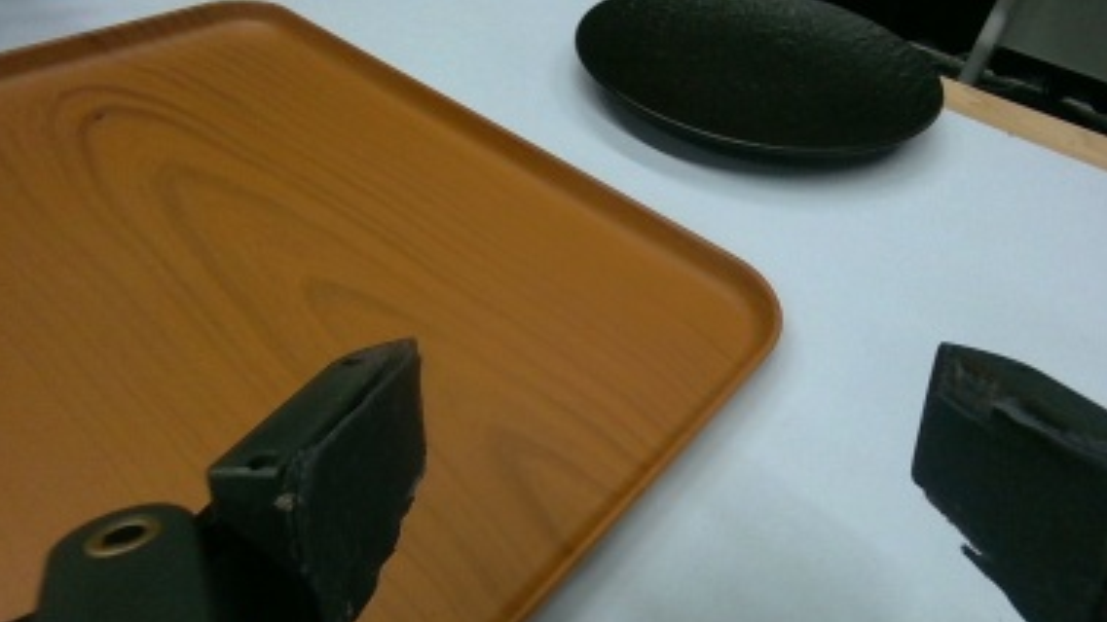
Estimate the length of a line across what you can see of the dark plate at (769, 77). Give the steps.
Actual span: about 19.7 cm
Edges: (594, 77), (936, 77)
Apparent span = 936 - 594 = 342 px
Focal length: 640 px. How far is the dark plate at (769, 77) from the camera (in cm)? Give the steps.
Distance from the camera = focal length * actual span / apparent span = 640 * 19.7 / 342 = 36.9 cm
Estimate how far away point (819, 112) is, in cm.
34.7
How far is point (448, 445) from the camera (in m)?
0.200
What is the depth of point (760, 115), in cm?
34.4
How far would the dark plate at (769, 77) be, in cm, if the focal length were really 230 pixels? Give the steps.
Distance from the camera = focal length * actual span / apparent span = 230 * 19.7 / 342 = 13.2 cm
